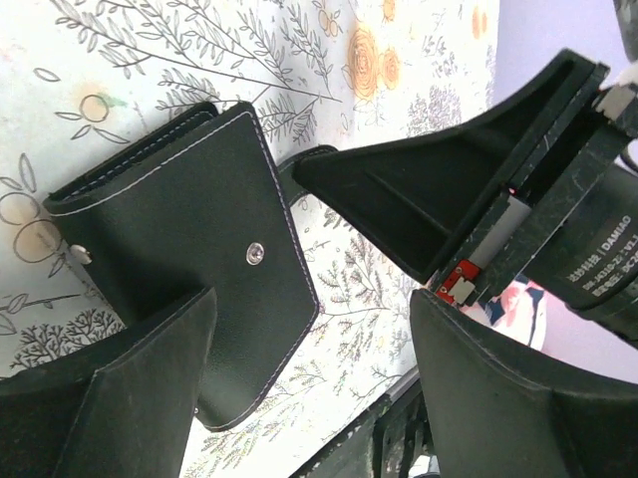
Along the viewing direction, how far away is the surface at (438, 360)?
A. 4.6 inches B. 7.3 inches
-> A.
Looking from the camera, how much further away is the surface at (412, 367) than the surface at (275, 83)?
A. 7.4 inches B. 4.3 inches
-> A.
Need depth of the surface at (218, 35) from the camera.
A. 6.5 inches B. 2.5 inches C. 4.0 inches D. 1.5 inches
-> A.
Need depth of the surface at (507, 319) from the camera.
A. 17.5 inches B. 9.0 inches
-> A.
Estimate the distance between the camera and the surface at (456, 26).
A. 8.7 inches B. 16.3 inches
-> B.
What depth does the camera see the surface at (135, 54) at?
A. 5.4 inches B. 2.9 inches
-> A.
Kindly provide the distance between the surface at (218, 35) and the surface at (275, 83).
A. 0.7 inches B. 3.0 inches C. 1.4 inches
-> C.
